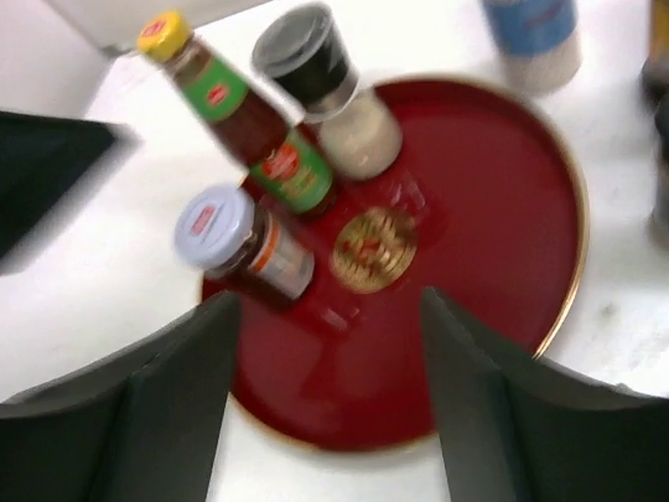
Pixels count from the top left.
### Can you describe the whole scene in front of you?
A round red tray with a gold-colored rim and a gold design in its middle sits on a pale surface. Near its upper-left edge are a sauce bottle with a yellow cap, a jar with a whitish lid, and a clear container with a black top. More containers stand beyond the tray, and dark gripper fingers reach in from the bottom of the view.

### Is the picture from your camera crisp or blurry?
The picture is blurry, with soft edges and labels that are hard to read.

### ok so the surface at (25, 280) and the gold emblem near (373, 249), which one is further away from the camera in this shot
The surface at (25, 280).

### How far is the surface at (275, 320) from where the picture was taken, in cm?
38.7 centimeters.

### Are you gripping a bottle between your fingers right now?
No, nothing is between them.

### what's the real distance the gold emblem near (373, 249) to the surface at (496, 31)
Give it in cm.
17.9 centimeters.

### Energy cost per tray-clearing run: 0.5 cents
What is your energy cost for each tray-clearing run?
Each tray-clearing run costs 0.5 cents in energy.

